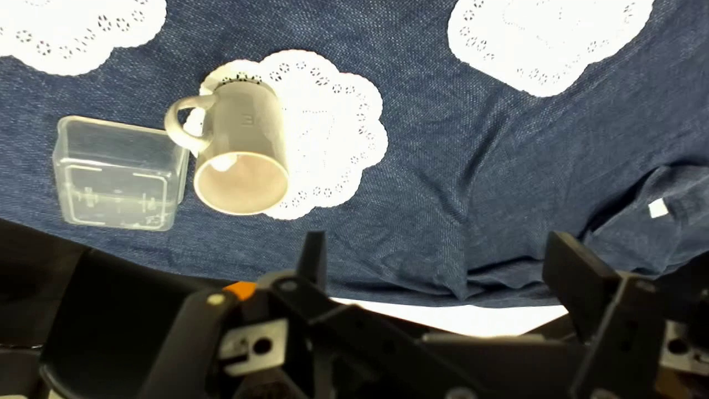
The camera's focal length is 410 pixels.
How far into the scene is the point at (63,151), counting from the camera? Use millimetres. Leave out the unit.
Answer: 414
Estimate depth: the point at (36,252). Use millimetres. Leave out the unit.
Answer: 1838
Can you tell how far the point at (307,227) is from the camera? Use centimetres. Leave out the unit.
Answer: 67.1
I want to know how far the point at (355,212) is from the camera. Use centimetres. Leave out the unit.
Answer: 66.3
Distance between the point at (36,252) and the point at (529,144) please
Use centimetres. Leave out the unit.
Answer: 213.0
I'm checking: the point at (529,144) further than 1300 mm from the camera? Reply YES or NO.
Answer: NO.
